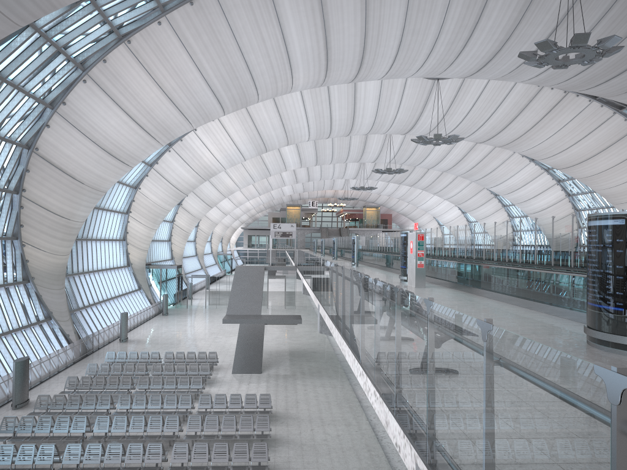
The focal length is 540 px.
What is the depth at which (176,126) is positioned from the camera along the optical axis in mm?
29954

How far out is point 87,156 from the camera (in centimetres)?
2749

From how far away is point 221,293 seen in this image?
52.1 meters

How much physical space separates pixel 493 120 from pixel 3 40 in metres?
38.4

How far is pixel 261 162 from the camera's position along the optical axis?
63272 mm

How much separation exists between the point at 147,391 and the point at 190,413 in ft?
11.2

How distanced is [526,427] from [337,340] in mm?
6995

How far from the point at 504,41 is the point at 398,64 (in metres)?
5.73

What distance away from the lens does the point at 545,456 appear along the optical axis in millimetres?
1927

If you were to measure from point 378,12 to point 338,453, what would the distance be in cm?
1988

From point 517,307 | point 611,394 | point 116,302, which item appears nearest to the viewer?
point 611,394

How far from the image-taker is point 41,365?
80.3 ft

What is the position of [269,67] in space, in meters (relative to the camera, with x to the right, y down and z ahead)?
(-2.27, -8.70, 28.20)

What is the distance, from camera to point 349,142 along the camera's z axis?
6296 centimetres

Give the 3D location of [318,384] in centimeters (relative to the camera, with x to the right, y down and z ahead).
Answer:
(24, 676, 2454)

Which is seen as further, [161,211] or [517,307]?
[161,211]

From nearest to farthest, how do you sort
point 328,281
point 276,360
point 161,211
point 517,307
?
point 328,281 → point 517,307 → point 276,360 → point 161,211

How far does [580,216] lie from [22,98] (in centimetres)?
2099

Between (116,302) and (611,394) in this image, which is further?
(116,302)

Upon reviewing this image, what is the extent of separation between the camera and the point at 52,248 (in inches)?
1143

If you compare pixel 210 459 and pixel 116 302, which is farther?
pixel 116 302

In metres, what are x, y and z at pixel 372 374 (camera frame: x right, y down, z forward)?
(0.60, 1.41, 5.51)

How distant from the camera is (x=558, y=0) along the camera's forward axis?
85.6 feet
